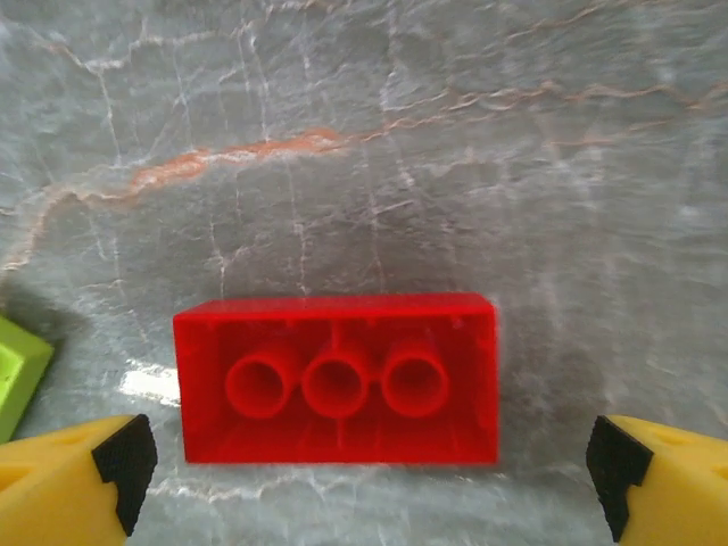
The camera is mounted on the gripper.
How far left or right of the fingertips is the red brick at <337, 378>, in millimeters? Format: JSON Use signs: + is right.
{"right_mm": -7}
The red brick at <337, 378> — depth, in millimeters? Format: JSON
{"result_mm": 96}
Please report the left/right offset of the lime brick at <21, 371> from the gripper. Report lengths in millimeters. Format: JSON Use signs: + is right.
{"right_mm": -82}
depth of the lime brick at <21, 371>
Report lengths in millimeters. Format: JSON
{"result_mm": 104}
